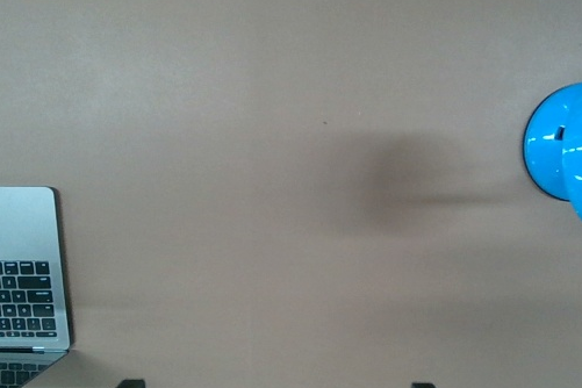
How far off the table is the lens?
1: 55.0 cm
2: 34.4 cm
1
